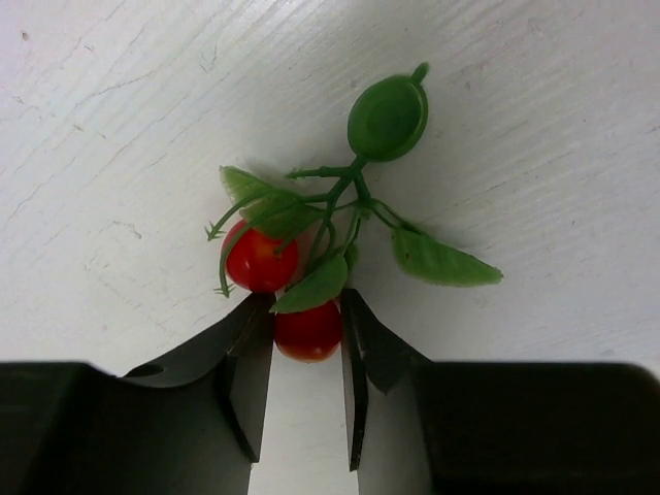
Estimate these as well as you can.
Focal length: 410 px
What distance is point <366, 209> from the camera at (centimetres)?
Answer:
I'd estimate 12.4 centimetres.
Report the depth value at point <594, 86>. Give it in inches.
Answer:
Its depth is about 3.9 inches.
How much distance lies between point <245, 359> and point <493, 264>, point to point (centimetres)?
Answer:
That's roughly 8.5 centimetres.
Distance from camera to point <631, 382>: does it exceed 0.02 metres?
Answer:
yes
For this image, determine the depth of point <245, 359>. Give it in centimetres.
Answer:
The camera is 9.4 centimetres from point <245, 359>.
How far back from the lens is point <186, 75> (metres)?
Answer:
About 0.110 metres from the camera.
